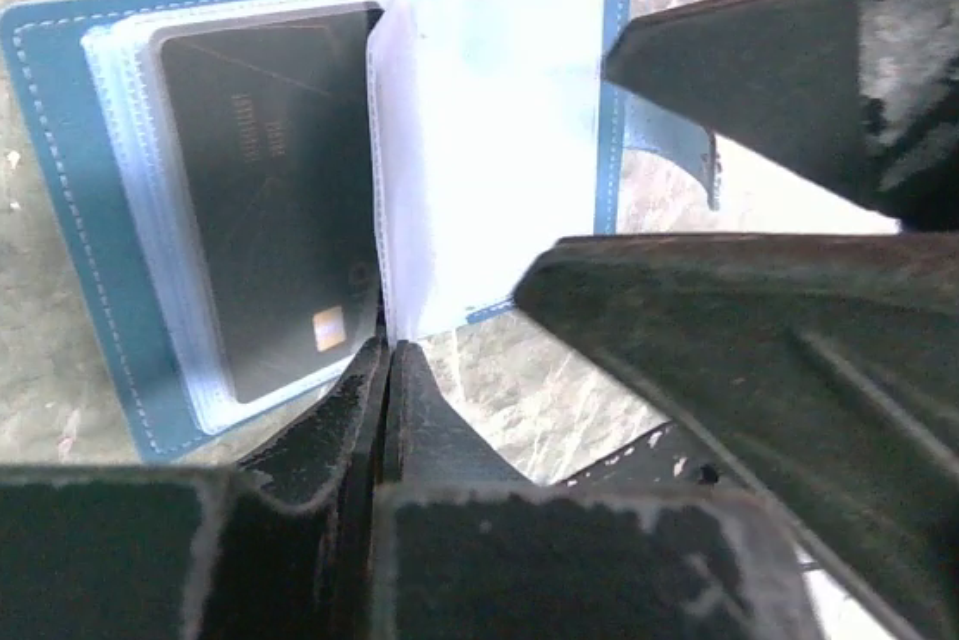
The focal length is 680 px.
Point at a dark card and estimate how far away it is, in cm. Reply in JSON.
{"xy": [269, 97], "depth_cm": 14.8}
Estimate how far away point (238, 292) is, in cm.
16.1
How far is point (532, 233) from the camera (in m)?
0.218
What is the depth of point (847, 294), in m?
0.074
